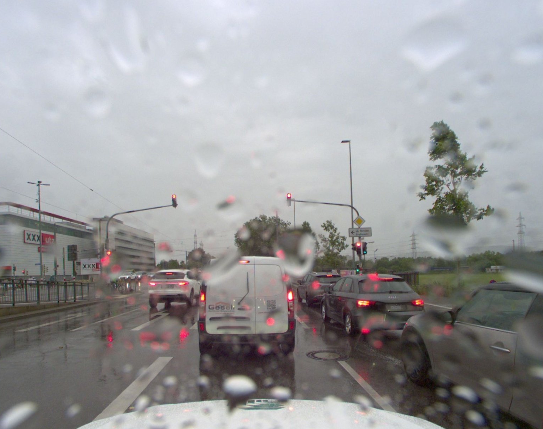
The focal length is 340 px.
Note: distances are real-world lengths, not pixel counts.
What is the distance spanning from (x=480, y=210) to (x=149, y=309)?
50.6 feet

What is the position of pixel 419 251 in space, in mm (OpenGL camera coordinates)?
(9414, -2394, -22451)

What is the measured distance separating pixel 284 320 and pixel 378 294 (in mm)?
2570

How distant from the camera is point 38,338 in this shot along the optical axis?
1220 centimetres

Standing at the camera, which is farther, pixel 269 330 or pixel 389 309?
pixel 389 309

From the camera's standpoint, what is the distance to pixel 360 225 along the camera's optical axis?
23.7m

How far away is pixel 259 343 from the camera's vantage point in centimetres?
545

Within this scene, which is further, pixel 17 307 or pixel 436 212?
pixel 436 212

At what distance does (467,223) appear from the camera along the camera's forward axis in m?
17.6

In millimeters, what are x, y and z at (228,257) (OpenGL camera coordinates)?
(-764, -747, -5928)

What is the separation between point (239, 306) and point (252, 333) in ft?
1.65

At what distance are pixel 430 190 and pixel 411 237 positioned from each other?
5.68 m

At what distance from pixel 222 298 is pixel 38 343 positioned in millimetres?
11159

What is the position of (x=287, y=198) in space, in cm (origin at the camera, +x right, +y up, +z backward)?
(101, 101, -2348)

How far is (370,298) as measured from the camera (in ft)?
23.9

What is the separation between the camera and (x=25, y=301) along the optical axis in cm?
1197

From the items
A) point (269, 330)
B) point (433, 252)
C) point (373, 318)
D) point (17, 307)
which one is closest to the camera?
point (269, 330)

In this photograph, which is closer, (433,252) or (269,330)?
(269,330)

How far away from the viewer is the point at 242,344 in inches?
216

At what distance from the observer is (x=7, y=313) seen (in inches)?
422

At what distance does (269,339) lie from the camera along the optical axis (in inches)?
218

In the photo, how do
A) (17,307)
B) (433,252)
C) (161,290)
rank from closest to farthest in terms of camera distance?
1. (17,307)
2. (161,290)
3. (433,252)

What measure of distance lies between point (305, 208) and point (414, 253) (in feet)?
25.0
